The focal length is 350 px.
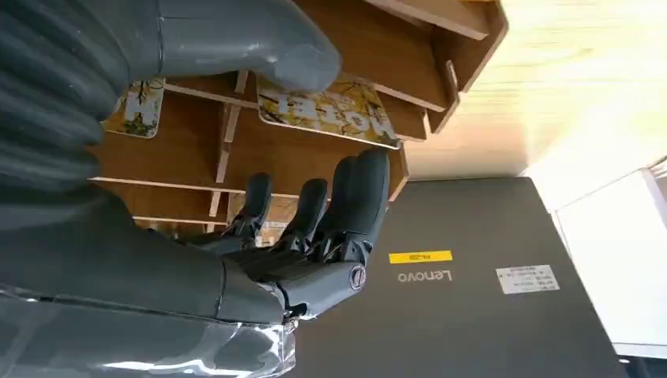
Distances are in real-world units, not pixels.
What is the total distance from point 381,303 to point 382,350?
0.05 meters

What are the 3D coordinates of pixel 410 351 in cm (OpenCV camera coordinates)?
(7.7, 16.1, 33.9)

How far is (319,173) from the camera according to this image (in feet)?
0.65

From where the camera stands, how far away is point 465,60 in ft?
0.53

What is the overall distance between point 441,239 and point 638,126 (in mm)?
242

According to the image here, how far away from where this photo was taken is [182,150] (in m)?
0.18

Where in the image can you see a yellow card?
(332, 109)

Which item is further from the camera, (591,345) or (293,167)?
(591,345)

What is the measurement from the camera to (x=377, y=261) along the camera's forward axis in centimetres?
39.3

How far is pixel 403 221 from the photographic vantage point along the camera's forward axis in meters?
0.42

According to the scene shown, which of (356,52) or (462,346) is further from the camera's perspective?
(462,346)

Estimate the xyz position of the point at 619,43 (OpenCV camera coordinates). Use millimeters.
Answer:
(207, -105, 246)

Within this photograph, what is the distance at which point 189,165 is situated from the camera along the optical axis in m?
0.17

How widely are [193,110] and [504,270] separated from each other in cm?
36.2

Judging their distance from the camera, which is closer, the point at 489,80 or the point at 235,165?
the point at 235,165

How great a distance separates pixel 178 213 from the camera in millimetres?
190

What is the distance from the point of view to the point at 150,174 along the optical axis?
0.17m

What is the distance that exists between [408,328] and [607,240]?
411 millimetres
